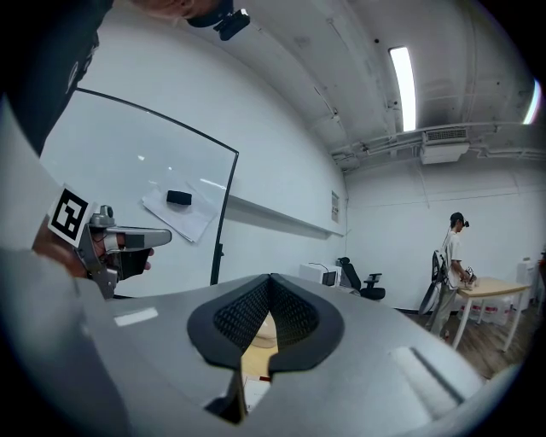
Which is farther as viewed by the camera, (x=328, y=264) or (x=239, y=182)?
(x=328, y=264)

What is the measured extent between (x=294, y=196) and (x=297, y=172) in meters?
0.32

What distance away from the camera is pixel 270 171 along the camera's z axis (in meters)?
1.18

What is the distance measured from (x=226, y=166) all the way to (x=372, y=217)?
285.5 cm

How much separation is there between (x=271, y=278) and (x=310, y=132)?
7.912 feet

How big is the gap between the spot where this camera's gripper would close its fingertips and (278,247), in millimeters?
1331

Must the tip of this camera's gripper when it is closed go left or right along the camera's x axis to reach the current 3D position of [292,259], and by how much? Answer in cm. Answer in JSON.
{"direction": "right", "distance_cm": 24.8}

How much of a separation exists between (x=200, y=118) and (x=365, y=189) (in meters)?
3.14

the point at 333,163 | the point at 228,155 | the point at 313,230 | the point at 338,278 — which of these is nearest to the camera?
the point at 228,155

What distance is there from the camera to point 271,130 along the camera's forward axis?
1.25 metres

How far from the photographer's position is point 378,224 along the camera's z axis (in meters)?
2.19

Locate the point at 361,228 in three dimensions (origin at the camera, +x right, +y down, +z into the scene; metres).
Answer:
(1.878, 0.284, 2.422)

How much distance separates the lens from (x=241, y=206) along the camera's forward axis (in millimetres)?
1116

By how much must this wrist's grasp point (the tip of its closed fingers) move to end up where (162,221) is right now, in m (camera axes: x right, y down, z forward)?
(-0.485, -0.024, 0.367)

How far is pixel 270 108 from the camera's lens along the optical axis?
1279 millimetres

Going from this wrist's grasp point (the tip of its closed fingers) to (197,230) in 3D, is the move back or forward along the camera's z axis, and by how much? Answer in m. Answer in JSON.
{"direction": "forward", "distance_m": 0.475}

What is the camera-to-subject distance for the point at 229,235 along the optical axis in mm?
1024

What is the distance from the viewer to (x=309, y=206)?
63.17 inches

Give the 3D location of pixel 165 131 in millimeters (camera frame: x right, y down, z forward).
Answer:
(-546, -422, 473)

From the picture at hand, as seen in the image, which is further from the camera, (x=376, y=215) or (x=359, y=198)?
(x=359, y=198)

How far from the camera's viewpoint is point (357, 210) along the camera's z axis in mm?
2567

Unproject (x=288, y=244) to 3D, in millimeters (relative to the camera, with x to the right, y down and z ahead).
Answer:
(192, 356, 1520)

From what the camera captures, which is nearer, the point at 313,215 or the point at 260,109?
the point at 260,109

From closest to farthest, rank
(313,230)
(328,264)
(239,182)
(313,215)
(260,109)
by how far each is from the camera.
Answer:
(239,182)
(260,109)
(313,215)
(313,230)
(328,264)

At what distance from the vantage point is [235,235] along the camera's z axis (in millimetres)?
1057

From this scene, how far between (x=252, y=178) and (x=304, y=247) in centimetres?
118.2

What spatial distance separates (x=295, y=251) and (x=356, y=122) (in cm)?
242.2
